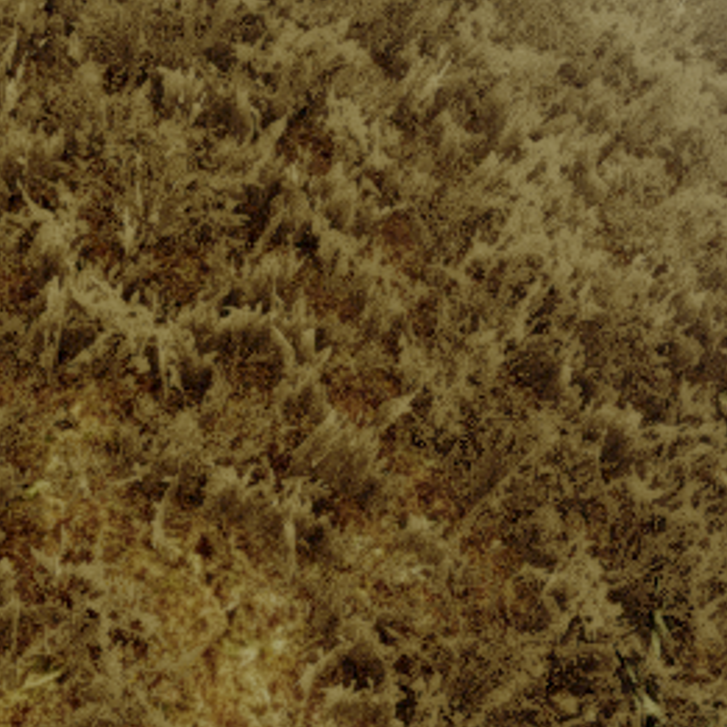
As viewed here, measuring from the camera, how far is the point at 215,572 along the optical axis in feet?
11.9

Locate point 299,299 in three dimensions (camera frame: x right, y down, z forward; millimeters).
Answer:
(-265, -307, 4027)

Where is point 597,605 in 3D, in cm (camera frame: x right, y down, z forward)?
(93, 92, 366)

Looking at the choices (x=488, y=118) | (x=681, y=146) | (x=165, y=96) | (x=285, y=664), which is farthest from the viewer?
(x=681, y=146)

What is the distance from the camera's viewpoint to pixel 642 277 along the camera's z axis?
4.76 metres

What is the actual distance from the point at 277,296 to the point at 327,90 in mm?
1397

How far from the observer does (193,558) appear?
11.9 feet

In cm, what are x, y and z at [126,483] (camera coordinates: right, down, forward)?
(-85, 40, 365)

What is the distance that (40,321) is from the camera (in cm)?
365

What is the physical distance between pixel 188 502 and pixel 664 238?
9.31ft

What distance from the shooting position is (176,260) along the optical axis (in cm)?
427

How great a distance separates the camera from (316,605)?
12.0ft

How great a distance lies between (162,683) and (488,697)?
3.57ft

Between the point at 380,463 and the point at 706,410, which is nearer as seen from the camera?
the point at 380,463

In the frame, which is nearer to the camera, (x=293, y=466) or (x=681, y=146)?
(x=293, y=466)

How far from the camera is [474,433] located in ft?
13.4

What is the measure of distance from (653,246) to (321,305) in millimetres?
2011

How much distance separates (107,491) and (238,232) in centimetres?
135

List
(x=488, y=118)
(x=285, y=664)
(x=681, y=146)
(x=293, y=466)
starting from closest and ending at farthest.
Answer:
(x=285, y=664), (x=293, y=466), (x=488, y=118), (x=681, y=146)

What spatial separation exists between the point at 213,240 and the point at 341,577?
1766 mm

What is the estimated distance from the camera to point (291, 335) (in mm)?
4065

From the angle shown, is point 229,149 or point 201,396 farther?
point 229,149

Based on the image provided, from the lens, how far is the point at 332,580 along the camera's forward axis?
147 inches
